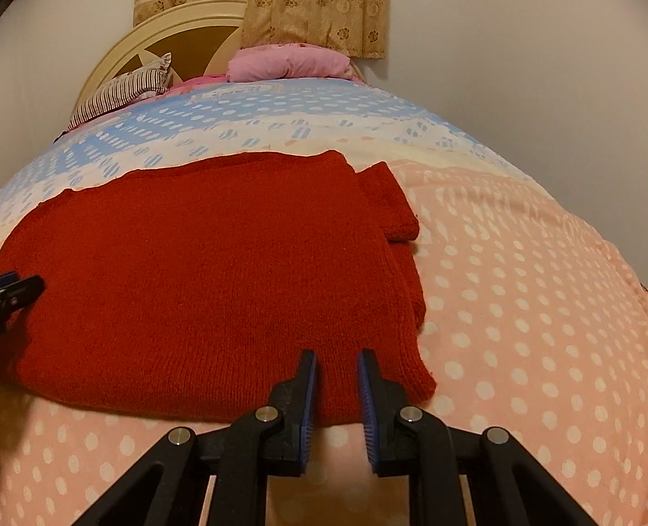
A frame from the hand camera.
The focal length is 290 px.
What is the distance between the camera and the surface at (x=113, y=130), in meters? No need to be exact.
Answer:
0.53 meters
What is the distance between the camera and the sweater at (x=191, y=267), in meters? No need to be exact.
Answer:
0.14 meters
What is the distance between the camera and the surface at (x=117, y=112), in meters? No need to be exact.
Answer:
0.82 meters
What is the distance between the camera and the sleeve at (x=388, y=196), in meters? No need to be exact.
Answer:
0.18 meters
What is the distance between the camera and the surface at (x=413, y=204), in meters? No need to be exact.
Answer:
0.22 meters
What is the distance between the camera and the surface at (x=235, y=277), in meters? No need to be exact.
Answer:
0.13 meters
